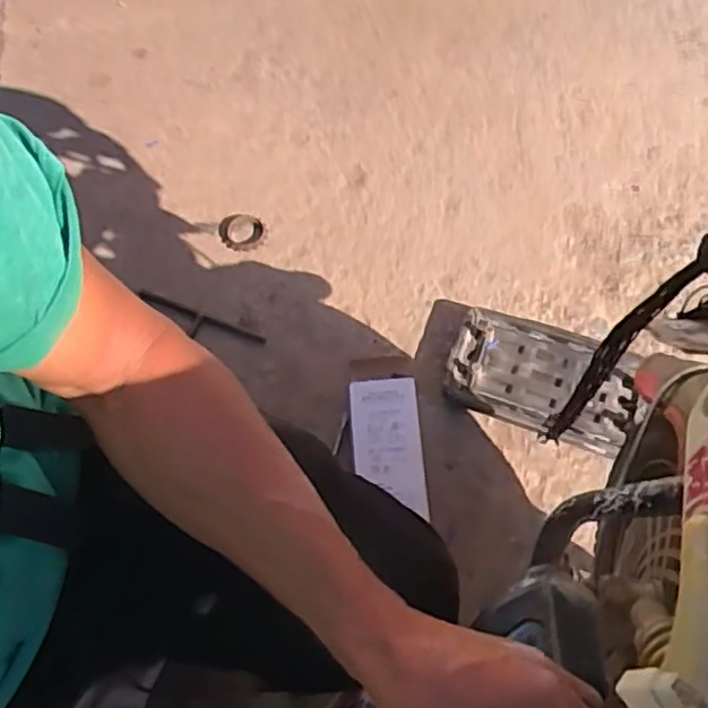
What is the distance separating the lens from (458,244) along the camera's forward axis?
1056 millimetres

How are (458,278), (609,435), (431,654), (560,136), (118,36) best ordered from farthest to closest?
(118,36), (560,136), (458,278), (609,435), (431,654)

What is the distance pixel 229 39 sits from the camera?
4.211ft

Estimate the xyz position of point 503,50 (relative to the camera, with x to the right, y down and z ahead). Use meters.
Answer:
(0.265, -0.536, 1.261)

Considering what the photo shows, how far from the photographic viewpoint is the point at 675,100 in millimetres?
1192

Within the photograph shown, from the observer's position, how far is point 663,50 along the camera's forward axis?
125.7 cm

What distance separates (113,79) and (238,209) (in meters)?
0.356

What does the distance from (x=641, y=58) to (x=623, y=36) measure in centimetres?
6.2

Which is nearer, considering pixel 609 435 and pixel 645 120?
pixel 609 435

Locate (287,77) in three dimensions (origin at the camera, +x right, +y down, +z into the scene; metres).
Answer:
(-0.112, -0.470, 1.213)

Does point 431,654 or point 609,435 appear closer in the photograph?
point 431,654

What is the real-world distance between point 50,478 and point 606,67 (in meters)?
1.133

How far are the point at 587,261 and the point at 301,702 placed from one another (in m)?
0.707

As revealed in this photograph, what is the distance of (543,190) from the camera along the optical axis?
1.113m

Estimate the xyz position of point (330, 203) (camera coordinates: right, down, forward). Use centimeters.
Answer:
(-3.6, -23.2, 109.9)

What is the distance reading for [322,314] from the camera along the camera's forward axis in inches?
39.71

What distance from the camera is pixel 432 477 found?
2.972ft

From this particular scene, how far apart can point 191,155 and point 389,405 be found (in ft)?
1.831

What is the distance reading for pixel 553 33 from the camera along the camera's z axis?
127.9cm

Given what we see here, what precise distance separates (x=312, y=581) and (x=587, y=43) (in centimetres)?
119.9

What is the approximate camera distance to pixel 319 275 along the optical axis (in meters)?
1.039

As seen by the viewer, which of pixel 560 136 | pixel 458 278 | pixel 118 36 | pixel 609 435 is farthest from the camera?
pixel 118 36

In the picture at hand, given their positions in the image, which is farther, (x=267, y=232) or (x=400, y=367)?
(x=267, y=232)
